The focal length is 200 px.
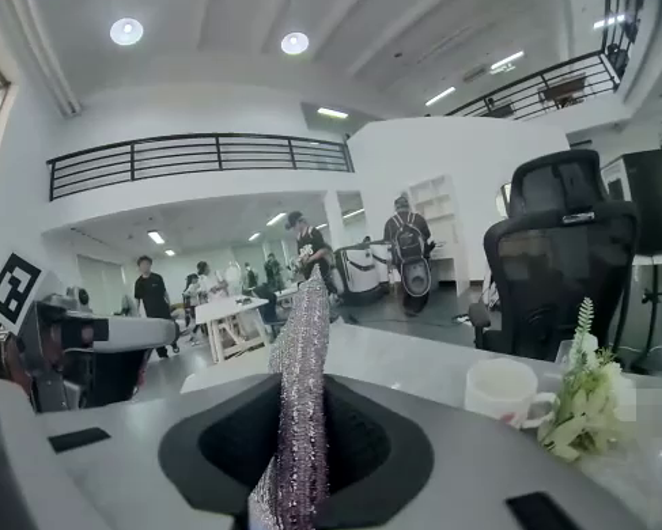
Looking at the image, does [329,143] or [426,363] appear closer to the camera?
[426,363]

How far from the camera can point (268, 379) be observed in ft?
0.288

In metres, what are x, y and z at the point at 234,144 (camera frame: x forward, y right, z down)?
(3.214, -1.690, -2.223)

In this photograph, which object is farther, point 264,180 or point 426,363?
point 264,180

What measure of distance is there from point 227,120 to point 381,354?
4.397 meters

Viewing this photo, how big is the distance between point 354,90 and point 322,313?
615.1cm

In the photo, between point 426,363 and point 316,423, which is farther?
point 426,363

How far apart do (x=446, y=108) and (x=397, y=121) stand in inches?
66.41

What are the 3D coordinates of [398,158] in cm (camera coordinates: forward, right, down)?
(363.7, 130.4, -199.3)

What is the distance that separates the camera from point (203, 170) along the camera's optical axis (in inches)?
114.55

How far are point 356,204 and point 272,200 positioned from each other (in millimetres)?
2018

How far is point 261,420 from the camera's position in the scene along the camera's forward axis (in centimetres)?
7.0

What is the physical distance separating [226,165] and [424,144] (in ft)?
11.313

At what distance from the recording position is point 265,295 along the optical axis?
7.195 ft

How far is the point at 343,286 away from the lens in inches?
144.31

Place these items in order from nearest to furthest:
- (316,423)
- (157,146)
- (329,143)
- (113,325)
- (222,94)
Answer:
1. (316,423)
2. (113,325)
3. (157,146)
4. (222,94)
5. (329,143)

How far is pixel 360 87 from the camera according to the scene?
443.3cm

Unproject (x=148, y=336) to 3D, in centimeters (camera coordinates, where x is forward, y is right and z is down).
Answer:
(12.9, -15.3, 6.0)

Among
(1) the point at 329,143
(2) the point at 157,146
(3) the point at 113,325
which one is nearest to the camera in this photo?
(3) the point at 113,325

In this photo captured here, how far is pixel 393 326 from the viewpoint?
2.416 meters

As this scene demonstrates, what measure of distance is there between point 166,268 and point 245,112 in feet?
12.150

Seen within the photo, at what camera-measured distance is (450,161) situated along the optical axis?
2.952 metres

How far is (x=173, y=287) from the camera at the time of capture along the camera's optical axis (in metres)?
3.779
